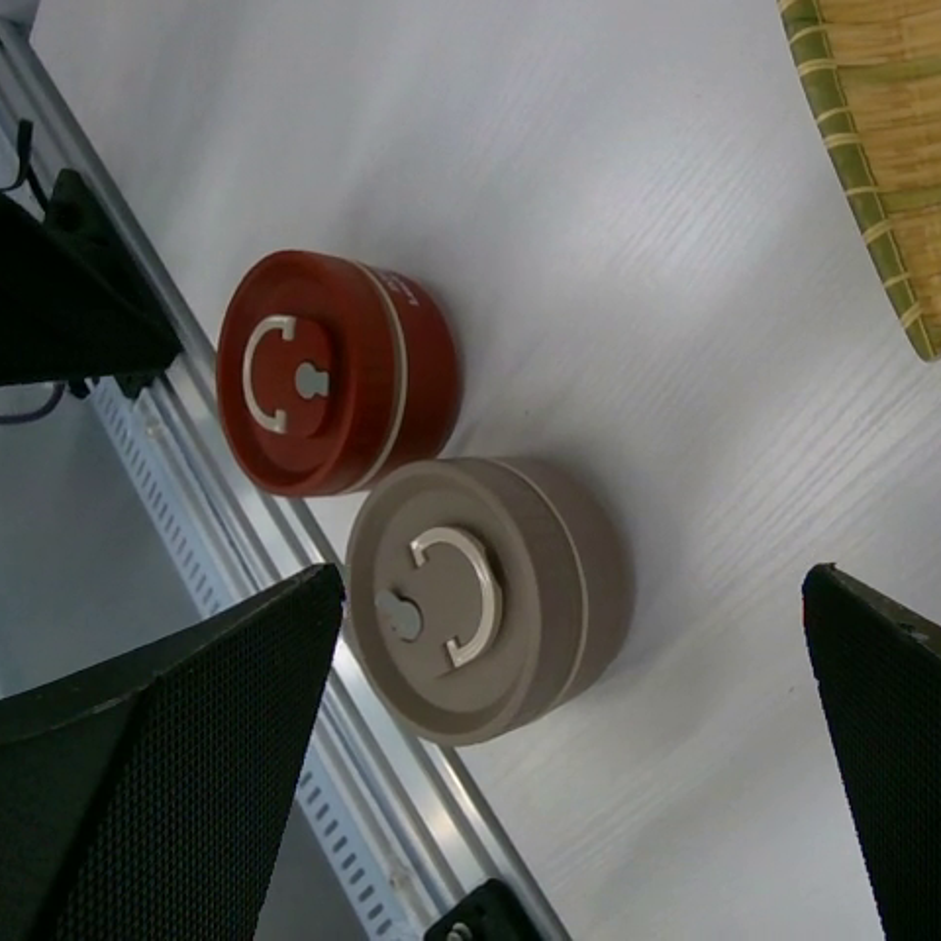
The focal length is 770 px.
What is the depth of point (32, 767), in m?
0.066
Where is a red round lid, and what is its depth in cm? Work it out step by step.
Position in the image: (308, 361)
Endpoints: (312, 253), (312, 495)
Size in pixels = 495 − 253 = 242 px
Physical size ≈ 10.8 cm
Depth = focal length × physical size / size in pixels = 770 × 10.8 / 242 = 34.4 cm
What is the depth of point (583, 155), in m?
0.333
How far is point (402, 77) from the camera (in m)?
0.392
